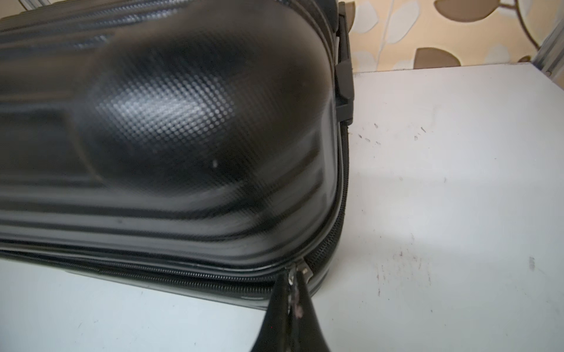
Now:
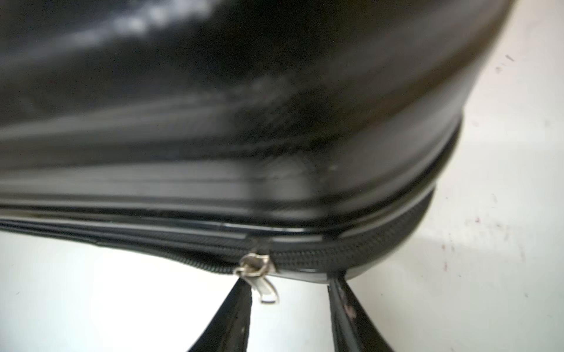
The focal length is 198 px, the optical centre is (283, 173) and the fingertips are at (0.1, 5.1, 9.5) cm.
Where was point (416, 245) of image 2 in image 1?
[359, 276]
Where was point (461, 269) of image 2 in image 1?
[389, 293]
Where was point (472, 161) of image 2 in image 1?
[398, 208]
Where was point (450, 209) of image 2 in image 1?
[383, 246]
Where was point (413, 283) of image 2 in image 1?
[356, 308]
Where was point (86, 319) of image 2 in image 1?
out of view
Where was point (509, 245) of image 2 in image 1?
[421, 272]
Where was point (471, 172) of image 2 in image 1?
[397, 216]
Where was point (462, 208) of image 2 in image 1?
[391, 245]
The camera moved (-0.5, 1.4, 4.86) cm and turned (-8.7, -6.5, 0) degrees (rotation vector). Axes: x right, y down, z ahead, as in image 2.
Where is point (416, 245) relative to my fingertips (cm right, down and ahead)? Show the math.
Match in image 1: (359, 276)
Lens distortion: small
With the camera's turn undone = (359, 276) rotated by (8.7, 6.5, 0) degrees = (380, 244)
Parallax in x = 380 - 416 = -36 px
Pixels from centre = 380 - 283 = 97 px
Depth = (focal length × move right - pixels from centre × move ahead) / parallax = (198 × (-0.5) - 97 × 4.86) / (-36) = (-99 - 471.42) / (-36) = -570.42 / (-36) = 15.8 cm
Right of the camera ≈ 10.6 cm
Down from the camera ≈ 5.4 cm
Offset = (right, down, depth) - fingertips = (10.6, 5.4, 15.8) - (0.1, 5.1, 9.5) = (10.5, 0.3, 6.3) cm
Between the fingers? no
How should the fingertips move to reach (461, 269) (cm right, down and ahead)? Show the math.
Match in image 1: (389, 293)
Lens distortion: small
With the camera's turn undone = (389, 293) rotated by (8.7, 6.5, 0) degrees = (410, 261)
Parallax in x = 410 - 461 = -51 px
Pixels from centre = 410 - 283 = 127 px
Depth = (focal length × move right - pixels from centre × move ahead) / parallax = (198 × (-0.5) - 127 × 4.86) / (-51) = (-99 - 617.22) / (-51) = -716.22 / (-51) = 14.0 cm
Right of the camera ≈ 12.6 cm
Down from the camera ≈ 6.3 cm
Offset = (right, down, depth) - fingertips = (12.6, 6.3, 14.0) - (0.1, 5.1, 9.5) = (12.5, 1.2, 4.5) cm
Between the fingers? no
